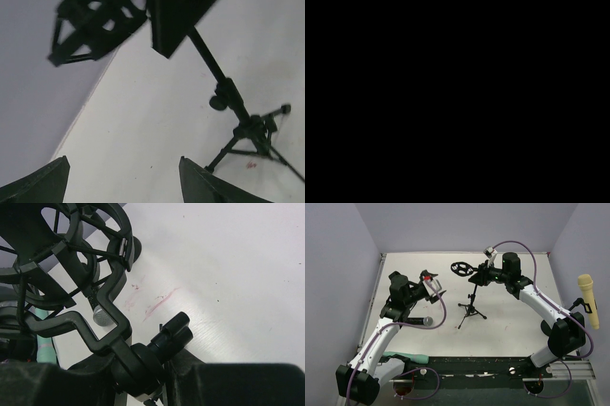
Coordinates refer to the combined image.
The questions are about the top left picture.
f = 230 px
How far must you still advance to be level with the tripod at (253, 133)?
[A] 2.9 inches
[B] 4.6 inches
[B]

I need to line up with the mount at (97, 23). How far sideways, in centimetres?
left: 1.7 centimetres

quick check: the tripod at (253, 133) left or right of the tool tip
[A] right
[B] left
[A]

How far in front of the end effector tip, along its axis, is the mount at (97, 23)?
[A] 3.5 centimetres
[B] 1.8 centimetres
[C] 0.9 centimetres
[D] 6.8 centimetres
[D]

